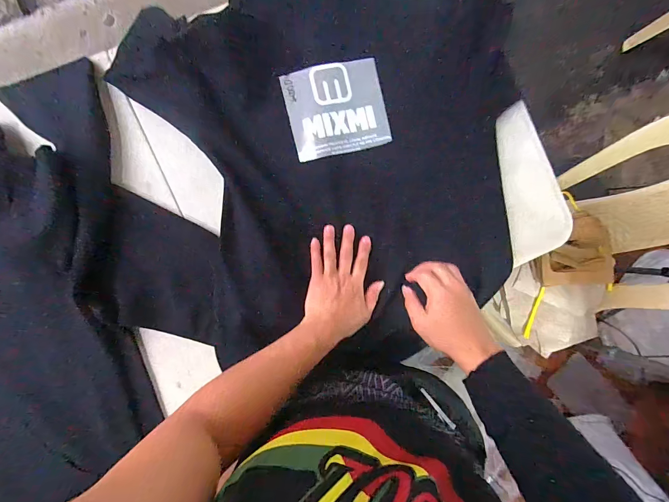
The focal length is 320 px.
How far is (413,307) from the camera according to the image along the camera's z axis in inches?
17.19

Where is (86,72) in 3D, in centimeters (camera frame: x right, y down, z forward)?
(-39.3, -28.3, 50.5)

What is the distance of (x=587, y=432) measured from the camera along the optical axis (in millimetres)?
1250

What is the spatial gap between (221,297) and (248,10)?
46.4 cm

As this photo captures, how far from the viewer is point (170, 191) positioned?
20.60 inches

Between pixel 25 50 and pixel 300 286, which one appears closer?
pixel 300 286

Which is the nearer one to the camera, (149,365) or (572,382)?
(149,365)

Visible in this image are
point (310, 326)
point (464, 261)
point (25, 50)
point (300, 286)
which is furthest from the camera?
point (25, 50)

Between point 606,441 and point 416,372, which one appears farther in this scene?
point 606,441

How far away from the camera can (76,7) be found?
4.115 feet

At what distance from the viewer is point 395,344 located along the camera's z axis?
539mm

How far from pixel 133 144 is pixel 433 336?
54.8 centimetres

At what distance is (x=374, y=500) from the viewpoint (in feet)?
0.675

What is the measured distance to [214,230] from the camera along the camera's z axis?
51.3 cm

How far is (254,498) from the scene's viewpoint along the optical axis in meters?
0.185

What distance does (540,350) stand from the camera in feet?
2.869

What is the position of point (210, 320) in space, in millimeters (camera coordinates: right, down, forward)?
(-198, 112, 510)

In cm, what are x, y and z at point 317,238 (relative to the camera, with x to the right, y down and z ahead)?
(-2.8, -2.0, 52.3)

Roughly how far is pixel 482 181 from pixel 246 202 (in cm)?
40.4

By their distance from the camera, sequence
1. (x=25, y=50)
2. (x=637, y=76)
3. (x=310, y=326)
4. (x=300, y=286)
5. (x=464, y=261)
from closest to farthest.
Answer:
(x=310, y=326), (x=300, y=286), (x=464, y=261), (x=25, y=50), (x=637, y=76)

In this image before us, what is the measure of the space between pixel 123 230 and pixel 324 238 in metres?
0.327

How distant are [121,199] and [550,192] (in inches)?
28.54

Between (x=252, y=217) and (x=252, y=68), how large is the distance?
242mm
